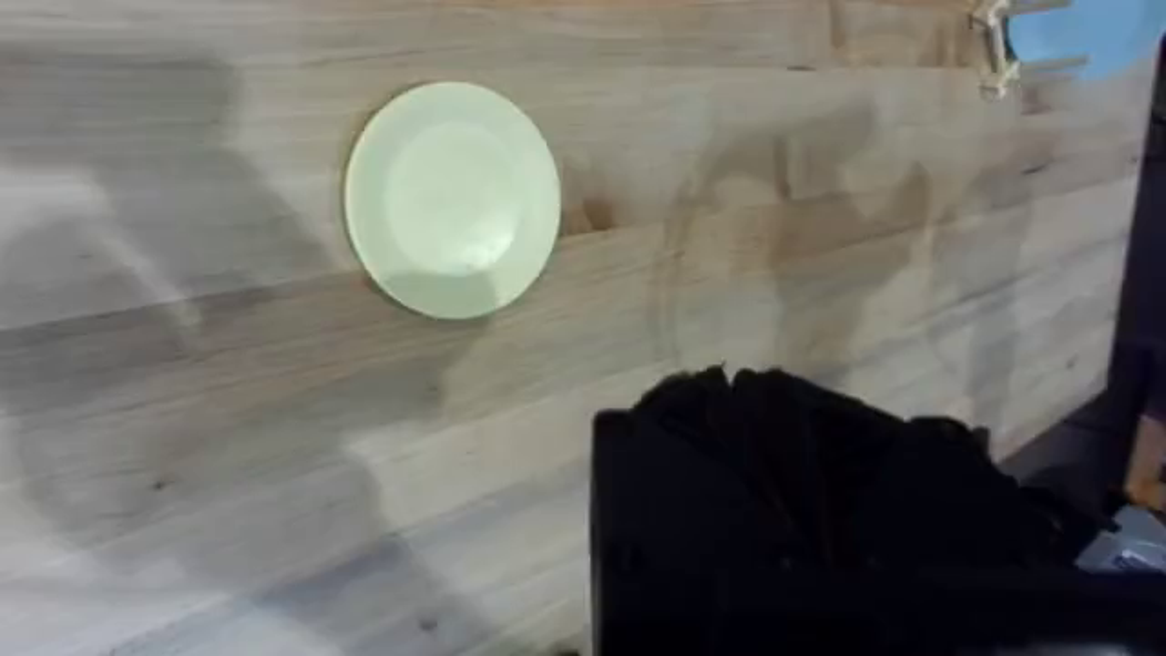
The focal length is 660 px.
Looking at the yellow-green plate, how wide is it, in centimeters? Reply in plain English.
It's about 11.3 centimetres across.
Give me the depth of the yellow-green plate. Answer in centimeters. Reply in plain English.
That's 32.9 centimetres.
